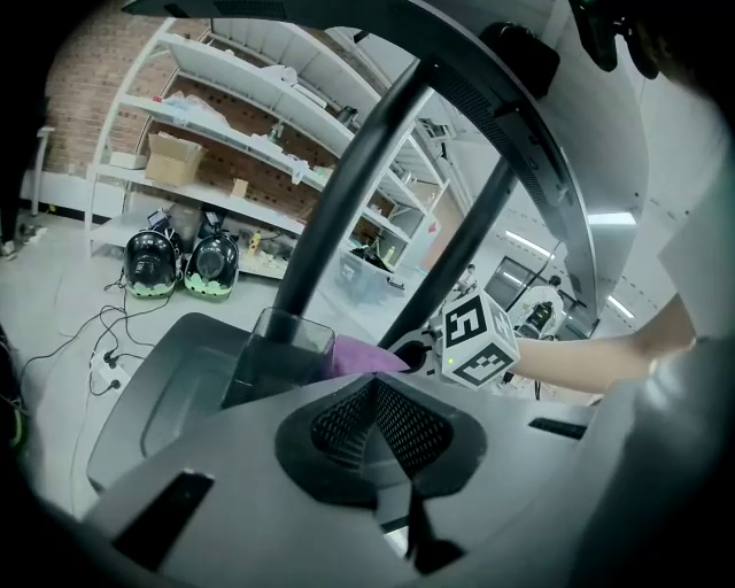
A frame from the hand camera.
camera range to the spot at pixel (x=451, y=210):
3.51 m
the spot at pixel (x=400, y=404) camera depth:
0.08 m
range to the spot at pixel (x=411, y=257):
2.47 m
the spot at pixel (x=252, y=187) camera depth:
1.36 m
